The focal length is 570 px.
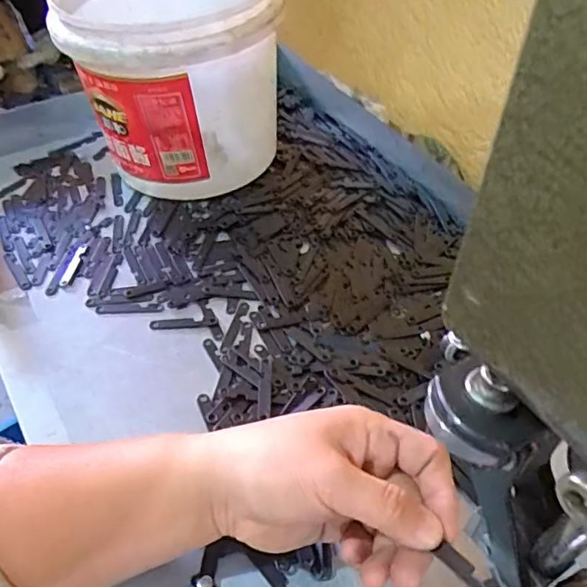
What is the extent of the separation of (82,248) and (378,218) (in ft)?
0.854

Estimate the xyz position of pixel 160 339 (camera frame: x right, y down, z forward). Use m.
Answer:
(-0.100, 0.035, 0.424)

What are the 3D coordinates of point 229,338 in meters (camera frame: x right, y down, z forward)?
(-0.048, 0.034, 0.425)

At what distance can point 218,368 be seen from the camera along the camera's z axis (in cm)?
40.2

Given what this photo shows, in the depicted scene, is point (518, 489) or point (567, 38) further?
point (518, 489)

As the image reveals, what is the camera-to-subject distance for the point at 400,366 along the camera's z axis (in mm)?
397

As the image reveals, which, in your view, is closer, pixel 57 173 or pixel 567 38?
pixel 567 38

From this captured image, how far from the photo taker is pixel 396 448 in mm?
271

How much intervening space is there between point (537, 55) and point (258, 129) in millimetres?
498

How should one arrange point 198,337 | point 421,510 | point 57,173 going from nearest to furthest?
point 421,510, point 198,337, point 57,173

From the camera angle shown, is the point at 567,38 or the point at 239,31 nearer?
the point at 567,38

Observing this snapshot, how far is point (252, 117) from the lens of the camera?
53.8 cm

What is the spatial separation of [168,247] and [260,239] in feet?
0.257

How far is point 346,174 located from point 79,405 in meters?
0.325

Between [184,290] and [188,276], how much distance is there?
0.016 m

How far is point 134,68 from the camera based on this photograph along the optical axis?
0.441 meters

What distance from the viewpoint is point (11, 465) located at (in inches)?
10.96

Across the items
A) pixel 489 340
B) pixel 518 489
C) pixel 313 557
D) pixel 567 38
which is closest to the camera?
pixel 567 38

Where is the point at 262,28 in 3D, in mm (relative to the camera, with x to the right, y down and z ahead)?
(-24, -201, 461)

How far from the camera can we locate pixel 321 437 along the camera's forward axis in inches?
10.05

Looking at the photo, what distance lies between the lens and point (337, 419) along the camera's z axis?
26.6 cm

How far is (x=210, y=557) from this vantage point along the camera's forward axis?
11.80 inches
